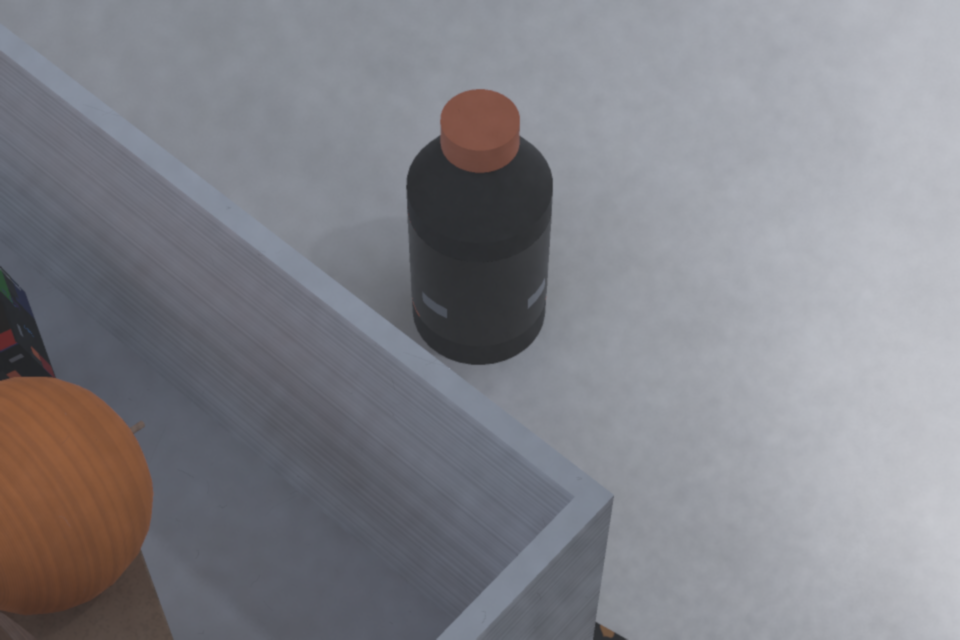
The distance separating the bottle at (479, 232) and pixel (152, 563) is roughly 18.3 cm.
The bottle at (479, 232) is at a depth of 65.9 cm.
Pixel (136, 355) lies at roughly 73.0 cm from the camera.
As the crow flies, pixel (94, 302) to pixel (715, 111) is 30.2 cm.
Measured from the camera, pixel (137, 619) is 57.8 cm away.
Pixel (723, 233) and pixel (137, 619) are 32.8 cm apart.
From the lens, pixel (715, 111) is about 81.2 cm away.
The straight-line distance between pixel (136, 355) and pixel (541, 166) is 19.5 cm.
